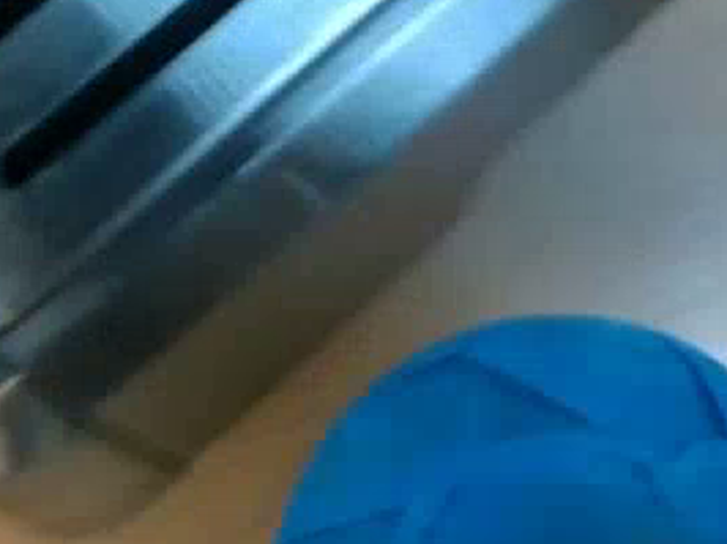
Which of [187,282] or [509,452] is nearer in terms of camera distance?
[509,452]

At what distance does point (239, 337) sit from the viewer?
0.745 ft

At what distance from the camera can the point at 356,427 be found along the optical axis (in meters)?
0.141

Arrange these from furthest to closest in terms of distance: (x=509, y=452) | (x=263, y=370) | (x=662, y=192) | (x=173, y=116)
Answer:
1. (x=662, y=192)
2. (x=263, y=370)
3. (x=173, y=116)
4. (x=509, y=452)

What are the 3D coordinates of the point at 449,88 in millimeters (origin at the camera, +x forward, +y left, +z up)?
(216, -11, 24)

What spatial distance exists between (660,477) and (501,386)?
16mm

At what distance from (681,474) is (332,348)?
0.143 metres

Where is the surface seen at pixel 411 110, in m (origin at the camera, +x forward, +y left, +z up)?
(0.215, -0.006, 0.021)

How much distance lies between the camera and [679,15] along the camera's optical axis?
268mm

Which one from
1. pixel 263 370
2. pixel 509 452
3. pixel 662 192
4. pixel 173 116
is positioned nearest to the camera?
pixel 509 452

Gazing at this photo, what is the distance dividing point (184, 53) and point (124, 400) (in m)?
0.045

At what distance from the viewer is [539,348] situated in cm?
13.7

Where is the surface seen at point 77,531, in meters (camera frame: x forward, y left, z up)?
(0.245, 0.041, -0.038)

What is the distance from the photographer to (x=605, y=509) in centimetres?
11.1

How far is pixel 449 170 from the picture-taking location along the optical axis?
234 mm

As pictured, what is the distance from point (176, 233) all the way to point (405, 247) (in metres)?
0.044

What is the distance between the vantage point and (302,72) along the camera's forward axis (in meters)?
0.213

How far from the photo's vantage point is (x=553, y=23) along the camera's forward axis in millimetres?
219

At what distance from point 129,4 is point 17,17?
0.045 feet

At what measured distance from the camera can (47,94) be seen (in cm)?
21.3

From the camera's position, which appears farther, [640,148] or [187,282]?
[640,148]

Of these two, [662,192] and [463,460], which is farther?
[662,192]
